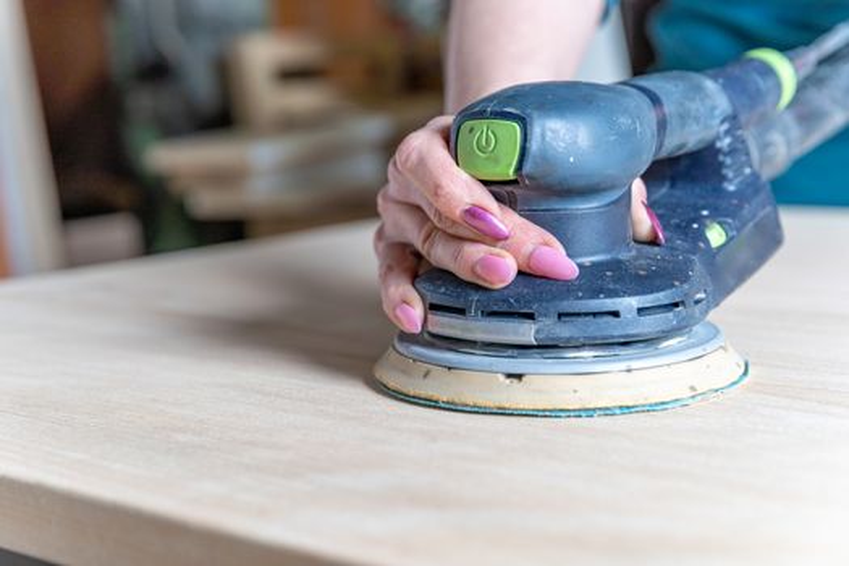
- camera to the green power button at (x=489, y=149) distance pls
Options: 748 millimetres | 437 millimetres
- 748 millimetres
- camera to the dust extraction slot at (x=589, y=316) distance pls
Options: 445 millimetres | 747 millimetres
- 747 millimetres
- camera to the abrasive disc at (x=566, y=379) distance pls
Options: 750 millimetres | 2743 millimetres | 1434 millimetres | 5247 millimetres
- 750 millimetres
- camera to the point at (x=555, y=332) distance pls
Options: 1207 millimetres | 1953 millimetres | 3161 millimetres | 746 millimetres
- 746 millimetres
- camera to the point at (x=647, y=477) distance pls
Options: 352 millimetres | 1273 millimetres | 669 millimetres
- 669 millimetres
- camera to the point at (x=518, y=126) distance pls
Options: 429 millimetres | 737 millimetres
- 737 millimetres
